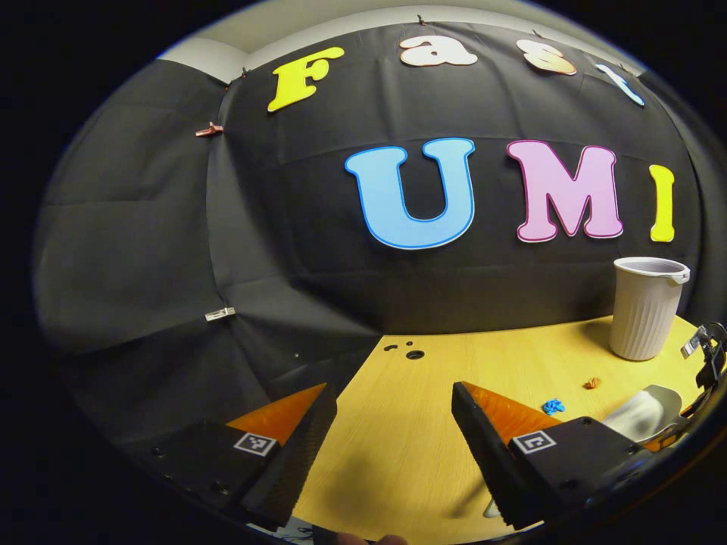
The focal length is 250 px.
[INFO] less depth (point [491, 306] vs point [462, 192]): point [462, 192]
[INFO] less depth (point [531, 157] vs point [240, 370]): point [531, 157]
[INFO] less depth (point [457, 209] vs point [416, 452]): point [416, 452]
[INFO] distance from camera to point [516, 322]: 0.59 m
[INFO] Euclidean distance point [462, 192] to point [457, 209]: 0.05 m
